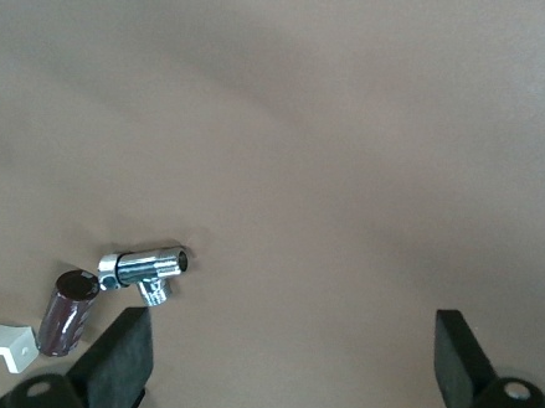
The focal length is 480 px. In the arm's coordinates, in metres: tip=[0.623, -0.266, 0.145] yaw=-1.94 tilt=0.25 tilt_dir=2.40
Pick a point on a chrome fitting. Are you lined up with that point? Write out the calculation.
Chrome fitting: at (142, 266)
Going straight down, the gripper lands at: (328, 175)
Gap right in the picture ≈ -0.128 m
Gap up in the picture ≈ -0.062 m
Picture right, in the arm's axes = (cos(yaw), sin(yaw)) = (cos(-1.94), sin(-1.94)) = (-0.361, -0.933)
Picture up, in the arm's axes = (-sin(yaw), cos(yaw)) = (0.933, -0.361)
Move = gap right × picture right + gap up × picture up = -0.128 × (-0.361, -0.933) + (-0.062) × (0.933, -0.361) = (-0.012, 0.142) m
Goal = tip + move = (0.623, -0.266) + (-0.012, 0.142) = (0.611, -0.124) m
Length of the move = √((-0.012)² + 0.142²) = 0.143 m
Lined up (within 0.02 m)? 0.143 ≥ 0.02, so no
